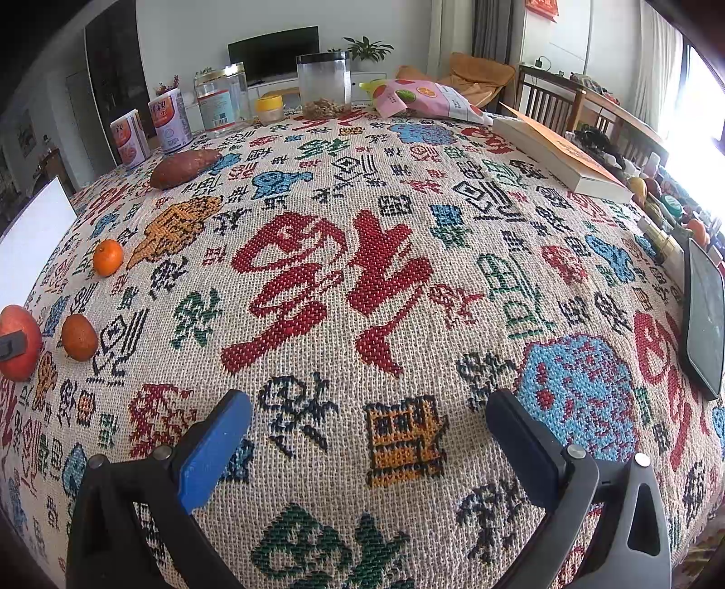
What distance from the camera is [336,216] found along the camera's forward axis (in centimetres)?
18.4

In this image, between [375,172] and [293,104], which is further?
[293,104]

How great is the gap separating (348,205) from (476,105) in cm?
176.7

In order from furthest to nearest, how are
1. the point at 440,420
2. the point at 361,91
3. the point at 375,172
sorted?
the point at 361,91 → the point at 375,172 → the point at 440,420

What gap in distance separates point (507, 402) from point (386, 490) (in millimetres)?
55

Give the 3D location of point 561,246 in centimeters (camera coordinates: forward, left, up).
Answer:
(16.9, -14.7, 5.0)

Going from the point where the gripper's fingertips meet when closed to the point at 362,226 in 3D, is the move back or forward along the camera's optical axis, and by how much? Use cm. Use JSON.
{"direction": "forward", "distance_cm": 4.8}

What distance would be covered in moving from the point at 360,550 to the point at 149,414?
0.115 meters

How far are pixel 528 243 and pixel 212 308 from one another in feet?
0.684

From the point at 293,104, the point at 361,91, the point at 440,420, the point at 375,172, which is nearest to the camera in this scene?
the point at 440,420

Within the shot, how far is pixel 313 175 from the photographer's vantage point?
226 millimetres

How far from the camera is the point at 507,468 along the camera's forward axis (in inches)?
3.51

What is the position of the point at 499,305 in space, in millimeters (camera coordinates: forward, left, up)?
(138, -72, 4)

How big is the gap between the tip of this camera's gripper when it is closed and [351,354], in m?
0.020

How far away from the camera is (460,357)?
0.121 metres

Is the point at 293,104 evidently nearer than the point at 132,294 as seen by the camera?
No

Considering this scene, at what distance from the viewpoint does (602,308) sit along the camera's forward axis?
135 millimetres

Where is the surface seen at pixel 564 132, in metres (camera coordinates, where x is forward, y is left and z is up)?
(1.156, -1.263, 1.145)

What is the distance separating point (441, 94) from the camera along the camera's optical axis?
0.330m

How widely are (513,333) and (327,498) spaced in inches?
4.46

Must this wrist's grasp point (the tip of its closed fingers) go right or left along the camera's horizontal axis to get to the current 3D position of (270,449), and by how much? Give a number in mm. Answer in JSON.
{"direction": "left", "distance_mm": 39}

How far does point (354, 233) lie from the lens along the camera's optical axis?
0.173 meters

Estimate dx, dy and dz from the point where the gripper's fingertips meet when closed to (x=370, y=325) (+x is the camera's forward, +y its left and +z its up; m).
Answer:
(0.003, -0.001, 0.030)

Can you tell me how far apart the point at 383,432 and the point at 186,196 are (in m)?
0.278

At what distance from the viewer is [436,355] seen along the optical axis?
0.122 meters

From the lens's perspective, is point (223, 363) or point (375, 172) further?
point (375, 172)

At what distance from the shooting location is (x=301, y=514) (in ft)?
0.271
